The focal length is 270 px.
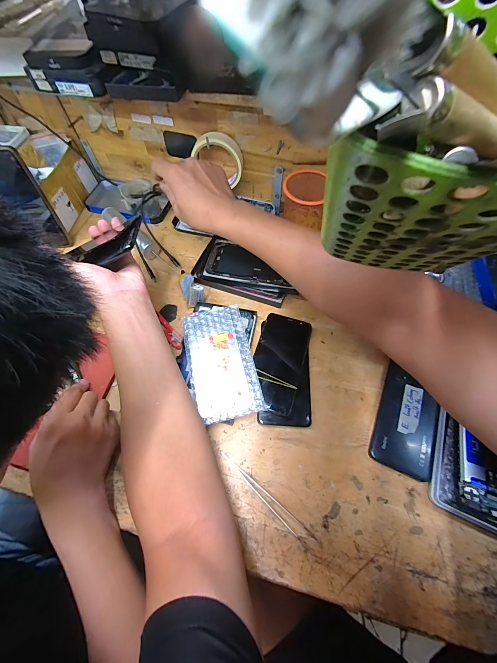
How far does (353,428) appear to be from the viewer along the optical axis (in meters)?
0.36

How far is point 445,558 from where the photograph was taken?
287mm

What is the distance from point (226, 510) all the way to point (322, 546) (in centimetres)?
12.1

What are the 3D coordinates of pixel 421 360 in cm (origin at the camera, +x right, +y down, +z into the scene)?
(15.4, 2.6, 23.8)

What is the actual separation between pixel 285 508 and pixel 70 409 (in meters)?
0.28

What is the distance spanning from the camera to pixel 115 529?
301 mm

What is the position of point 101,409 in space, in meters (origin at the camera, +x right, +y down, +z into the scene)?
(-0.187, 0.098, 0.338)

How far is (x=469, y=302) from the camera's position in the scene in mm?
230

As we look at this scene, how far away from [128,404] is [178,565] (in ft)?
0.49

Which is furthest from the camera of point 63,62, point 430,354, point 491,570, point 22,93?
point 22,93

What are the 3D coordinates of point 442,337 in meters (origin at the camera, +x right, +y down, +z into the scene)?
(0.161, 0.005, 0.221)

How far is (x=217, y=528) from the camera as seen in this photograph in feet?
0.82

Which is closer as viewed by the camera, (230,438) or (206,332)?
(230,438)

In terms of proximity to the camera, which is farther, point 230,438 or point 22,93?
point 22,93

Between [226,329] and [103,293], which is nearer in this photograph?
[103,293]

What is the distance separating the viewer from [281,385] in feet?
1.21

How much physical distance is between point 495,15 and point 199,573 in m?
0.35

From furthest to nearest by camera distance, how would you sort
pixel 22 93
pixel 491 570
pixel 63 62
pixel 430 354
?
1. pixel 22 93
2. pixel 63 62
3. pixel 491 570
4. pixel 430 354

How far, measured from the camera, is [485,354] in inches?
7.72

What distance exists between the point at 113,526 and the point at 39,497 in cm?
8.4

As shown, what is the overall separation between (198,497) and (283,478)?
0.12 meters

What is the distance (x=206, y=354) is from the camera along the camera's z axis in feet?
1.26

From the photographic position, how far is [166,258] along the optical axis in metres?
0.50
